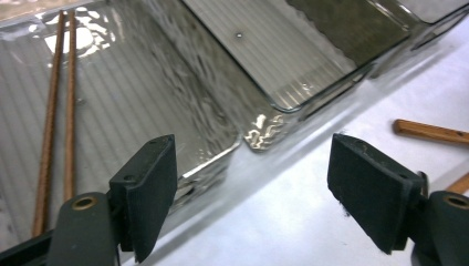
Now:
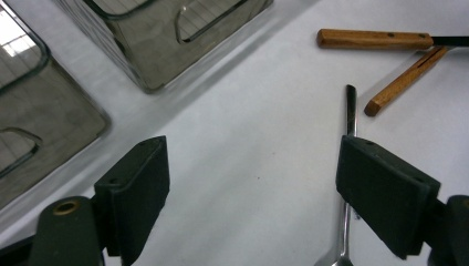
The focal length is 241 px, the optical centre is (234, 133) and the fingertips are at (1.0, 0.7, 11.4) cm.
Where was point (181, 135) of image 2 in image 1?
[281, 194]
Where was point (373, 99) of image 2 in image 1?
[446, 190]
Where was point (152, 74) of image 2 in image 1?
[267, 140]
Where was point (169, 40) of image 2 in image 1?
[294, 121]
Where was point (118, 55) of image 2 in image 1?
[250, 125]
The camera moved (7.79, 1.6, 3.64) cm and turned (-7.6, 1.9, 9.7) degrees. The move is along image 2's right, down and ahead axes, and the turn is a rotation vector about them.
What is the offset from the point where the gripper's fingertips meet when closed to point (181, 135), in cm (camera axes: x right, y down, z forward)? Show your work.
Same point in image 1: (281, 194)
Lens distortion: small
Corrected for the turn = (281, 194) rotated by (7.6, -1.9, -9.7) degrees = (279, 153)
Parallax in x = 279 − 181 = 98 px
Pixels from centre = 279 − 234 = 45 px
Depth = (focal length × move right − pixels from centre × move ahead) ÷ parallax = (241 × 7.79 − 45 × 3.64) ÷ 98 = (1877.39 − 163.8) ÷ 98 = 1713.59 ÷ 98 = 17.5 cm
Right of the camera = (x − centre x) × depth ÷ focal length = (181 − 234) × 17.5 ÷ 241 = -3.8 cm
Down from the camera = (y − centre y) × depth ÷ focal length = (135 − 133) × 17.5 ÷ 241 = 0.1 cm
From the fingertips = (right, down, depth) − fingertips = (-3.8, 0.1, 17.5) − (1.0, 0.7, 11.4) = (-4.8, -0.6, 6.1) cm
Between the fingers? no
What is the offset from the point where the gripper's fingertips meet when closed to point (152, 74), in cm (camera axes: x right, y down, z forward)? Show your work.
Same point in image 1: (267, 140)
Lens distortion: small
Corrected for the turn = (267, 140) rotated by (7.6, -1.9, -9.7) degrees = (257, 103)
Parallax in x = 257 − 152 = 105 px
Pixels from centre = 257 − 234 = 23 px
Depth = (focal length × move right − pixels from centre × move ahead) ÷ parallax = (241 × 7.79 − 23 × 3.64) ÷ 105 = (1877.39 − 83.72) ÷ 105 = 1793.67 ÷ 105 = 17.1 cm
Right of the camera = (x − centre x) × depth ÷ focal length = (152 − 234) × 17.1 ÷ 241 = -5.8 cm
Down from the camera = (y − centre y) × depth ÷ focal length = (74 − 133) × 17.1 ÷ 241 = -4.2 cm
From the fingertips = (right, down, depth) − fingertips = (-5.8, -4.2, 17.1) − (1.0, 0.7, 11.4) = (-6.8, -4.9, 5.7) cm
Between the fingers? no
